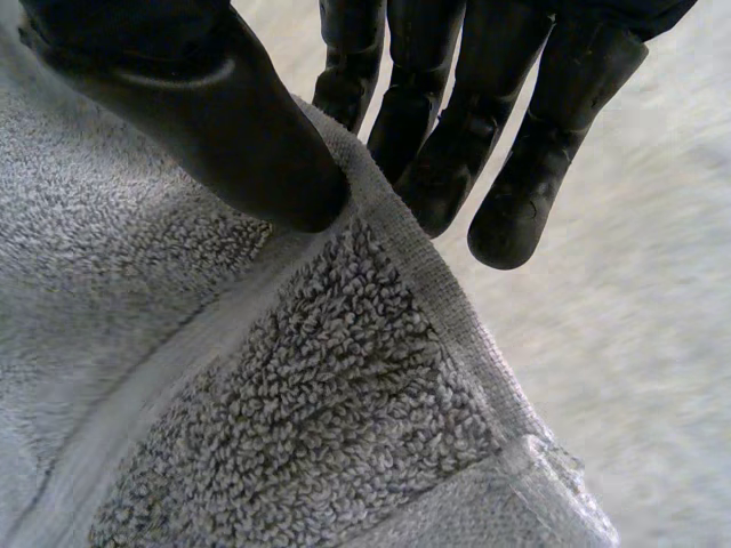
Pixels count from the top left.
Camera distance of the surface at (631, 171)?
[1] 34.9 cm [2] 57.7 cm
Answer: 2
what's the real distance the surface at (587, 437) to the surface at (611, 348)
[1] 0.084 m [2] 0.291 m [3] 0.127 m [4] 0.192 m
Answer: 3
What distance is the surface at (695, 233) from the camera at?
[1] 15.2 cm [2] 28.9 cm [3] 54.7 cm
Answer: 3
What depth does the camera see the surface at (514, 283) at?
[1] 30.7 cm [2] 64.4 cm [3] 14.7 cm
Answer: 2
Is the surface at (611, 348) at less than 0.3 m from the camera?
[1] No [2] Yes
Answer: 1
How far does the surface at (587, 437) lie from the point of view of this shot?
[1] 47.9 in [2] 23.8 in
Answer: 2
